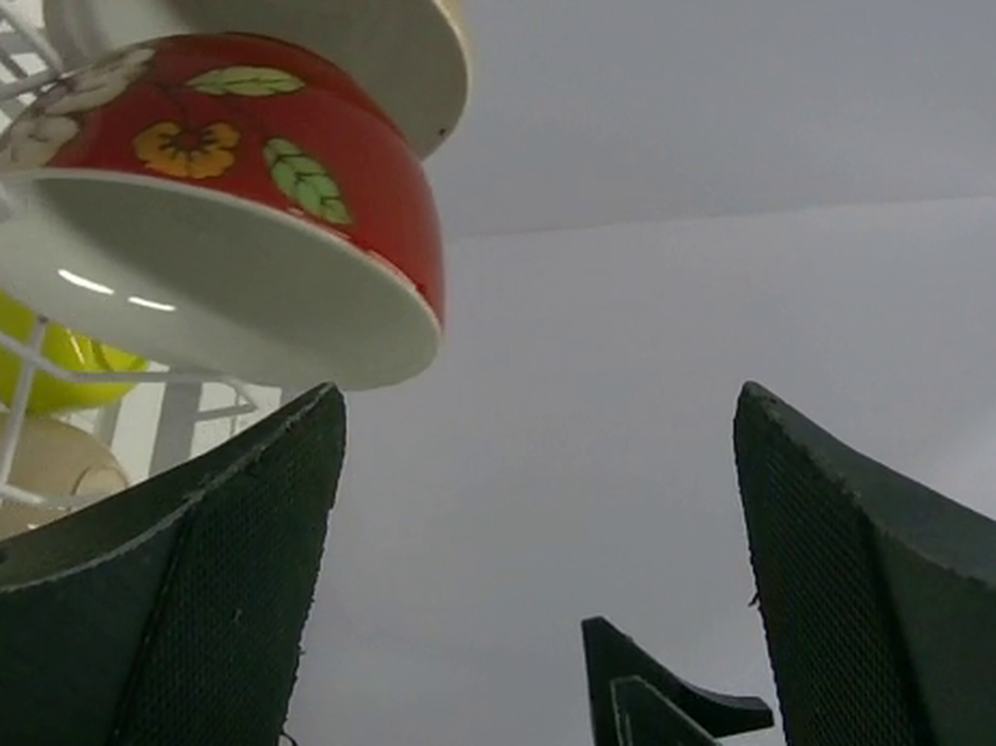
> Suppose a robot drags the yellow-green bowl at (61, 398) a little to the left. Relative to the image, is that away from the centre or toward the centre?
Away from the centre
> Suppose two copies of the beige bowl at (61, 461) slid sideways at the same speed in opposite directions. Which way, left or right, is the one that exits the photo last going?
Right
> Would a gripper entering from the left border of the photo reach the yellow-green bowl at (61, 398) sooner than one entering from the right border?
Yes
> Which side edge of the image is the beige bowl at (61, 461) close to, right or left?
Left
